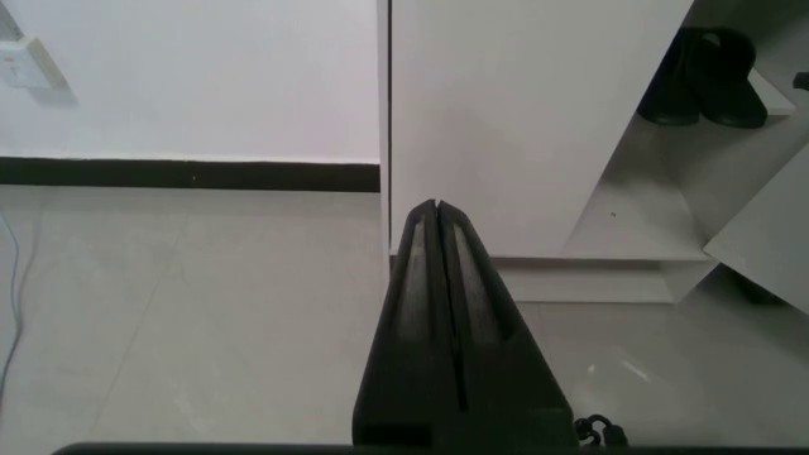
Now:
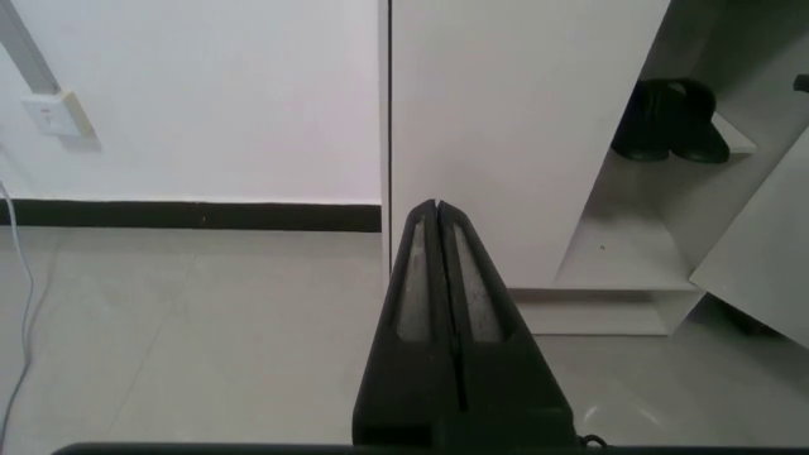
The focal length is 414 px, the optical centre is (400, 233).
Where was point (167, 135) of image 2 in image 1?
[147, 88]
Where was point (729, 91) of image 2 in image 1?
[772, 44]
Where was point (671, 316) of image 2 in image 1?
[680, 285]
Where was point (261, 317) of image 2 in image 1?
[256, 283]
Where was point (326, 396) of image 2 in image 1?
[324, 363]
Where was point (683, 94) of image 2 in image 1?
[717, 45]
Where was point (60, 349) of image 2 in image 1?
[51, 314]
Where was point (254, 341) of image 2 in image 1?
[250, 307]
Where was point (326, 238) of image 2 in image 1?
[323, 199]
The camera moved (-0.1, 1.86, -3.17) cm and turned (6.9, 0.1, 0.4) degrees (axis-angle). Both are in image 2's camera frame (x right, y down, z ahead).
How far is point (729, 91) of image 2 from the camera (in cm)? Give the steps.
Same point in image 1: (772, 44)
Lens distortion: too large to triangulate
Depth ≈ 47.9 cm
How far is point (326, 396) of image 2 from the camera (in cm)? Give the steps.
Same point in image 1: (324, 363)
Lens distortion: small
Corrected for the turn = (324, 363) rotated by (-6.9, -0.1, -0.4) degrees = (321, 421)
Parallax in y = 421 - 396 = 25 px
Pixels from centre = 421 - 233 = 188 px
Depth = (focal length * move down - pixels from centre * move ahead) / parallax = (414 * 1.86 - 188 * (-3.17)) / 25 = (770.04 - (-595.96)) / 25 = 1366 / 25 = 54.6 cm
